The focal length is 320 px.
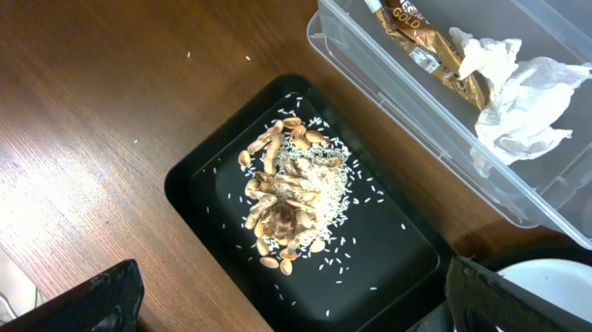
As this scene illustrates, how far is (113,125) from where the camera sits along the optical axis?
1.207 feet

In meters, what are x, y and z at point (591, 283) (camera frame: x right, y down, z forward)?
(0.305, 0.121, 0.320)

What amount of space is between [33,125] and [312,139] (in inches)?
13.23

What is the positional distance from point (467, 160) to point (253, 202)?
0.746 feet

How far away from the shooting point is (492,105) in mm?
303

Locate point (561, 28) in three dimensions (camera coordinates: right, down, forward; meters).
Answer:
(0.293, -0.152, 0.341)

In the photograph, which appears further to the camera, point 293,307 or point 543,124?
point 293,307

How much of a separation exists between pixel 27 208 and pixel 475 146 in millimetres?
489

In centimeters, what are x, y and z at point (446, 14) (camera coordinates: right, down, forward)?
(16.8, -17.0, 34.8)

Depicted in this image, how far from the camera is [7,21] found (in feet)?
1.249

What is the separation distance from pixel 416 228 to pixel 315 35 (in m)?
0.242

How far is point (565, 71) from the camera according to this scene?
293mm

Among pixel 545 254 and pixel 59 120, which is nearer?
pixel 545 254

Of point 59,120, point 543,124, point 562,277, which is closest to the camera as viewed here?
point 543,124

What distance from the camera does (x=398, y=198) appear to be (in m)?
0.340

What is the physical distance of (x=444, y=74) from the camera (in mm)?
319

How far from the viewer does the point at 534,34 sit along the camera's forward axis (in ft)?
1.127

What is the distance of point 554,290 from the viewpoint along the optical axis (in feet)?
1.063

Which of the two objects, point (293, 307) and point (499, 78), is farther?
point (293, 307)

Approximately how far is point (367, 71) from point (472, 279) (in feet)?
0.927

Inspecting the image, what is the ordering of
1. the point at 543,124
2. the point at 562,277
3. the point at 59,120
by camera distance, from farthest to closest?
the point at 59,120 → the point at 562,277 → the point at 543,124

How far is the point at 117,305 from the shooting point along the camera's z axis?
0.082 metres

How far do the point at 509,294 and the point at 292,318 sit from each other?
1.049ft
